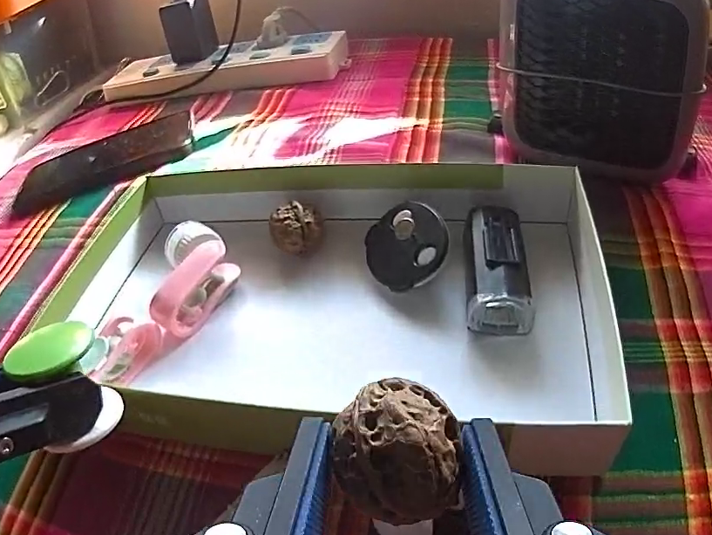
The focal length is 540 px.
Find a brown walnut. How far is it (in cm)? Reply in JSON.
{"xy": [396, 463], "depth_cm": 10.2}
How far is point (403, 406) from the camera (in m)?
0.11
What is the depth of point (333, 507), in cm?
17.7
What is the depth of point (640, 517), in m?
0.16
